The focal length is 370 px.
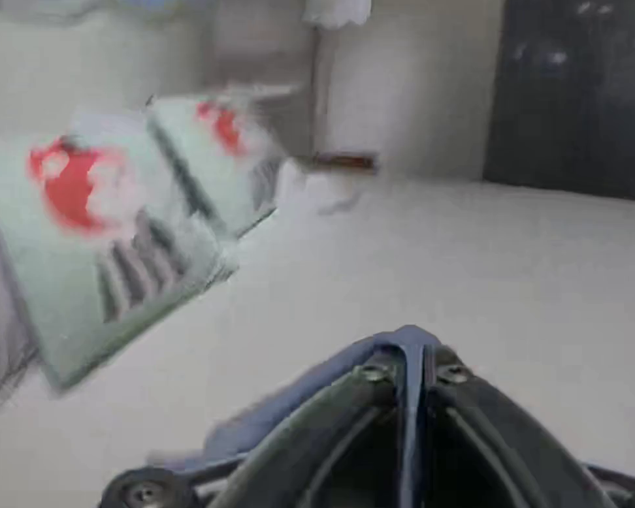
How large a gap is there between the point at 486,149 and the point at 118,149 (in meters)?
2.560

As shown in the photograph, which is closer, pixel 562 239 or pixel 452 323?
pixel 452 323

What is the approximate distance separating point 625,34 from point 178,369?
10.468 feet

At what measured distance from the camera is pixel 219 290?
69.9cm

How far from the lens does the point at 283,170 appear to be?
3.406 ft

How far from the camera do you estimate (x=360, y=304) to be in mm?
653

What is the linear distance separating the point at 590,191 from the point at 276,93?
97.68 inches

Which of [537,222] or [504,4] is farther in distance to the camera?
[504,4]

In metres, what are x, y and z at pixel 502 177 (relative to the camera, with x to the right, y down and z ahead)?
(1.408, -0.578, 2.566)

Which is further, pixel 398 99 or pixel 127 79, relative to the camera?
pixel 398 99

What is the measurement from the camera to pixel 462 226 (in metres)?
0.911

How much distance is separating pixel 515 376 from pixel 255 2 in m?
1.953

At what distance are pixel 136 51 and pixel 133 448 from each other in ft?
3.472

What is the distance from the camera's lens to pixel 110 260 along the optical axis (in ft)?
1.772

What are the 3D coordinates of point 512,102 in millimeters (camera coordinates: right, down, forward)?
(1391, -1098, 2280)

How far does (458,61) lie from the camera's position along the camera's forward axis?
7.451 ft

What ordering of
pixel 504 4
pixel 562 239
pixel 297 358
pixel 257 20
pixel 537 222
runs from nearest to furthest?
pixel 297 358 < pixel 562 239 < pixel 537 222 < pixel 257 20 < pixel 504 4

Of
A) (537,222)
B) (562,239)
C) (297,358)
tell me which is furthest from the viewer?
(537,222)

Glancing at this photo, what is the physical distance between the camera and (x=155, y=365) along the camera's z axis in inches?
20.76

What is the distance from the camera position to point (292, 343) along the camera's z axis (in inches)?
22.52

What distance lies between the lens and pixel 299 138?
2.441m

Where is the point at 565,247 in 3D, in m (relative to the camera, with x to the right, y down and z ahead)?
(0.601, -0.001, 0.773)

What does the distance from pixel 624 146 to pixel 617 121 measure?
22.5 centimetres
